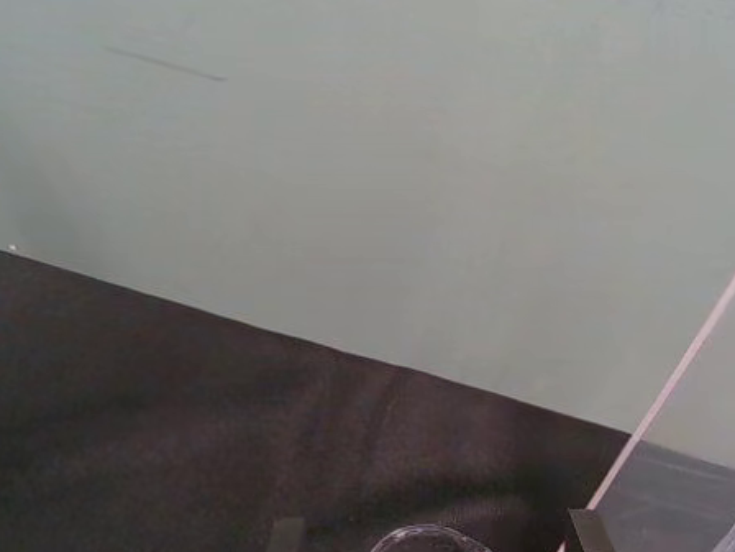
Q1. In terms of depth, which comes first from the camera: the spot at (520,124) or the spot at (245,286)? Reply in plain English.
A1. The spot at (520,124) and the spot at (245,286) differ in depth, and the closer of them is the spot at (520,124).

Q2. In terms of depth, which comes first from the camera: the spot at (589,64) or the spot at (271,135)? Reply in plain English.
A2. The spot at (589,64) and the spot at (271,135) differ in depth, and the closer of them is the spot at (589,64).

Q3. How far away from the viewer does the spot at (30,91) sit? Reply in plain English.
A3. From where the picture was taken, the spot at (30,91) is about 67.5 centimetres away.

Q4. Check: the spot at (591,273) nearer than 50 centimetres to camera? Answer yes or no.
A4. No.

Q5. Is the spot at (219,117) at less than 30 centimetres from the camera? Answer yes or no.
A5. No.

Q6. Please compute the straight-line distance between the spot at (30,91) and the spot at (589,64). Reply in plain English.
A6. A string stretched from the spot at (30,91) to the spot at (589,64) would measure 54.0 centimetres.

